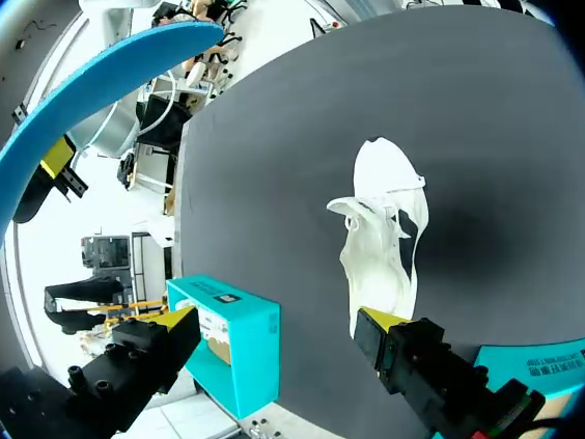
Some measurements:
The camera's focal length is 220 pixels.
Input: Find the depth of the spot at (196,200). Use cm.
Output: Approximately 74.2cm.
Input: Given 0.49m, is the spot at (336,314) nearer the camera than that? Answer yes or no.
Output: yes
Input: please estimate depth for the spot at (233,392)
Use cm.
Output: Estimated at 45.0cm.
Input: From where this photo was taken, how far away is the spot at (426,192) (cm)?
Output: Close to 28.7cm.
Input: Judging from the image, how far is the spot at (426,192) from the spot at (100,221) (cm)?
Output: Estimated: 313.4cm.
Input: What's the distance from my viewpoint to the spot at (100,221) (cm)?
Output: It's roughly 198.5cm from the lens.
